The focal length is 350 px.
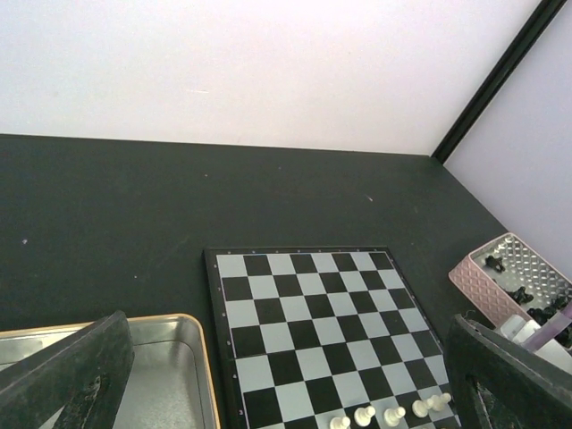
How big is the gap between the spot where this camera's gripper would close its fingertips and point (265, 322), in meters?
0.292

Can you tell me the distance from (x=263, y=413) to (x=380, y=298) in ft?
0.698

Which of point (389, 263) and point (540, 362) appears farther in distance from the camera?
point (389, 263)

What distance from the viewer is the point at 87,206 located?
17.01 inches

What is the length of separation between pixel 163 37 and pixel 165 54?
0.92 inches

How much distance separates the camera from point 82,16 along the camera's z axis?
0.432 meters

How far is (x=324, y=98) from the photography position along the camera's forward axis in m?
0.663

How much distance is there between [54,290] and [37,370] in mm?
340

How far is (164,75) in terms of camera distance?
1.713ft

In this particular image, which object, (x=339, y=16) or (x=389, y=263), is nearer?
(x=389, y=263)

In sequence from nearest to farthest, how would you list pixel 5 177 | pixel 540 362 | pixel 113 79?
1. pixel 540 362
2. pixel 5 177
3. pixel 113 79

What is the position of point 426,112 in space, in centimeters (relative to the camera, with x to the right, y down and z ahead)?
(31.8, -24.0, 79.5)

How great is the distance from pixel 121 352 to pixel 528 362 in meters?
0.092

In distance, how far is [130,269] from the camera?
1.271 ft

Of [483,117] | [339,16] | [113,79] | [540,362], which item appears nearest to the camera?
[540,362]

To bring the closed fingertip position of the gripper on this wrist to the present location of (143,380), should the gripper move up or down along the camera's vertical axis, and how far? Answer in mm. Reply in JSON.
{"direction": "down", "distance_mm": 112}

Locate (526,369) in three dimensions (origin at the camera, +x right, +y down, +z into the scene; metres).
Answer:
(0.044, 0.028, 0.064)

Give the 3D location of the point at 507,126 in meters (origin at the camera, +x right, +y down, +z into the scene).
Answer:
(0.488, -0.202, 0.770)

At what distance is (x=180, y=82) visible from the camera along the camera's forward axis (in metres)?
0.538

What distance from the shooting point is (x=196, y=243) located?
1.448 feet

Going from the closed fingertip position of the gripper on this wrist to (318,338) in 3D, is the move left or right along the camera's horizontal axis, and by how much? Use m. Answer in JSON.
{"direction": "right", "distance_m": 0.033}

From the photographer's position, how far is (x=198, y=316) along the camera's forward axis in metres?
0.372

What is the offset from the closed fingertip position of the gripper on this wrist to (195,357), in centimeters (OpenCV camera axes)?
(-8.8, 10.1, 23.7)

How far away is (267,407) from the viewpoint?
31.3 cm

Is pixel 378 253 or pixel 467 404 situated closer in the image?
pixel 467 404

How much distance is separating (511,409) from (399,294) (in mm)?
419

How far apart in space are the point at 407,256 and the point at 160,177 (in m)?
0.397
